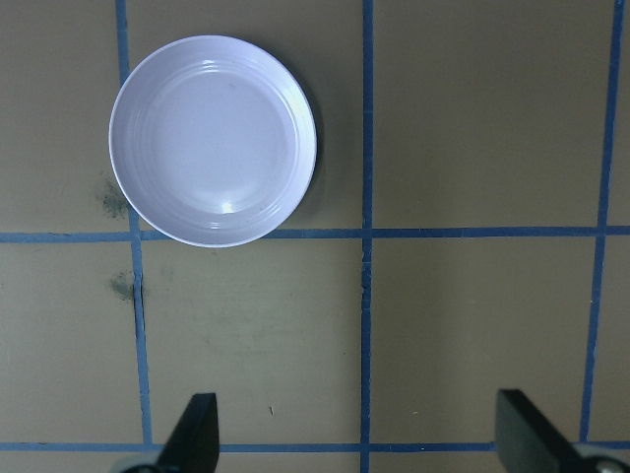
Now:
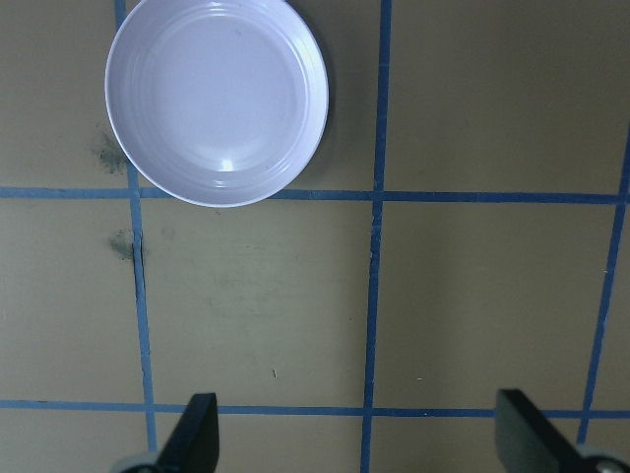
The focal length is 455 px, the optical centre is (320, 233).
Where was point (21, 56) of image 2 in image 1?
[31, 112]
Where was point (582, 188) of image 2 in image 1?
[562, 221]
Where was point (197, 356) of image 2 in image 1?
hidden
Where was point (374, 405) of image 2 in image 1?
[371, 441]
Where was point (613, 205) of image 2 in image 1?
[593, 237]
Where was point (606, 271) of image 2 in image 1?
[592, 301]
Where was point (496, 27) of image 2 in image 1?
[471, 74]
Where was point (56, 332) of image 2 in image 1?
[58, 373]
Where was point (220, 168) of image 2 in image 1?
[216, 210]
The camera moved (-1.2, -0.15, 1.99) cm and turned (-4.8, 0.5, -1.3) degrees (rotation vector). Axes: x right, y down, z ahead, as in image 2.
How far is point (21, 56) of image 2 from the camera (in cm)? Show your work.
Match in image 1: (31, 112)
Lens distortion: small
Without the rotation = (31, 112) rotated by (4.8, -0.5, 1.3) degrees = (21, 62)
Disparity in y = 62 - 56 = 6 px, too small to triangulate
Estimated depth: about 41.9 cm
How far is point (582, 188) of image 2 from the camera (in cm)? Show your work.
Match in image 1: (562, 221)
Lens distortion: small
Without the rotation = (562, 221) rotated by (4.8, -0.5, 1.3) degrees = (559, 188)
Disparity in x = 559 - 582 = -23 px
Pixels from centre = 559 - 320 = 239 px
Depth = (focal length * move right - pixels from centre * move ahead) / disparity = (455 * (-1.2) - 239 * 1.99) / (-23) = (-546 - 475.61) / (-23) = -1021.61 / (-23) = 44.4 cm
